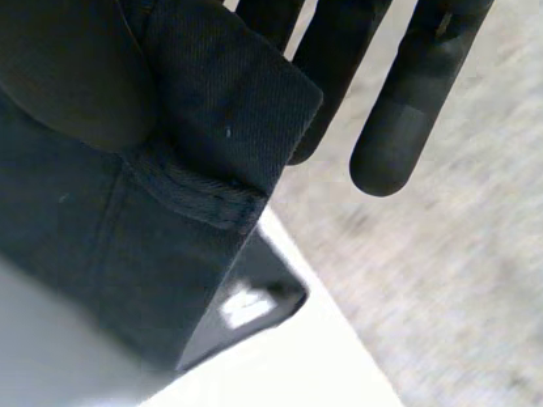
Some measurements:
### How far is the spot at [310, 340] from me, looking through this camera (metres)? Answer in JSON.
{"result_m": 0.454}

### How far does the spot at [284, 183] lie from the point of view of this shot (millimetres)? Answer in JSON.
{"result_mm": 565}

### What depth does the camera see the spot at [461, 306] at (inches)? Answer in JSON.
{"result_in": 20.2}

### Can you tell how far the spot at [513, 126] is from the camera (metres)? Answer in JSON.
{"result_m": 0.492}

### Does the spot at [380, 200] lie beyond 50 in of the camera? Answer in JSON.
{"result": false}

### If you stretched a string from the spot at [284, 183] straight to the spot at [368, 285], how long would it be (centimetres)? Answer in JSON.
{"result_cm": 13.6}

